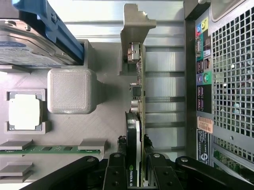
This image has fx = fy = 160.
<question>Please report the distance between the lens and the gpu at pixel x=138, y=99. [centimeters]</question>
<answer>15.3cm from the camera.</answer>
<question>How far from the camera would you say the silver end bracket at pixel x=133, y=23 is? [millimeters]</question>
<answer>It's roughly 110mm from the lens.</answer>
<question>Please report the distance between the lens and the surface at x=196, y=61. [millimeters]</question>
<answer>223mm from the camera.</answer>
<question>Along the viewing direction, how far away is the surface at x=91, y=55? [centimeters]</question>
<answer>It's roughly 21.0cm from the lens.</answer>
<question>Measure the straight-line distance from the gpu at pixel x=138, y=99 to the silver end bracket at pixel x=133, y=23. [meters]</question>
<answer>About 0.070m apart.</answer>
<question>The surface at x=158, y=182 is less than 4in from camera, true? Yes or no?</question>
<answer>Yes</answer>
